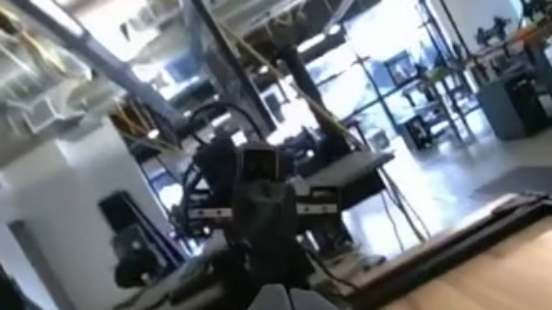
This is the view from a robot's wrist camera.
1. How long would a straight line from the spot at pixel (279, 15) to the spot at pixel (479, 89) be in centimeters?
Approximately 192 cm.
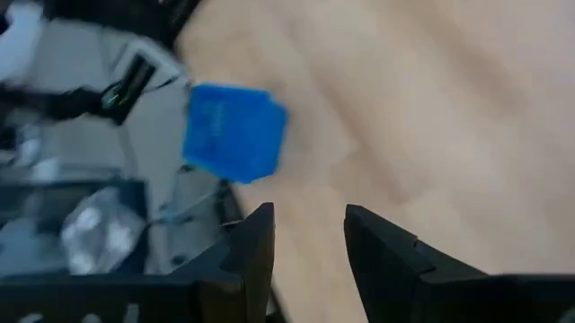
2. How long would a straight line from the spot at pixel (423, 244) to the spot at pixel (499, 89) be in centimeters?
Approximately 25 cm.
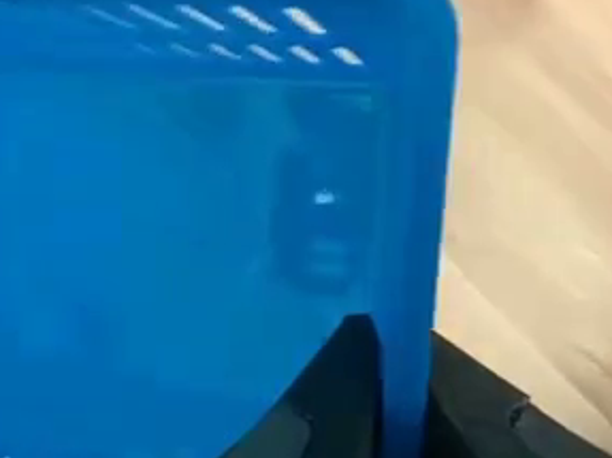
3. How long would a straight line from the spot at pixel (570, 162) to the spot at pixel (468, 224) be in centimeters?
Approximately 5 cm.
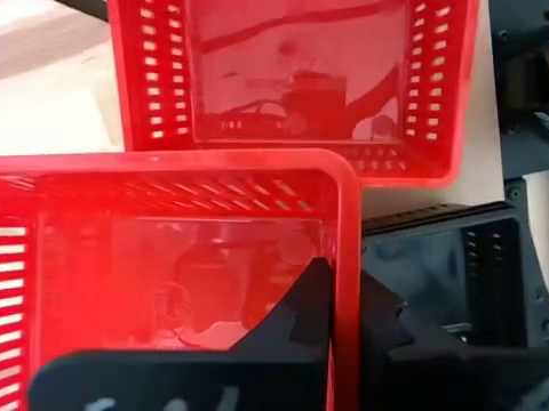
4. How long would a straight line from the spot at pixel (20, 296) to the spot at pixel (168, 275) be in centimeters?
Approximately 7 cm.
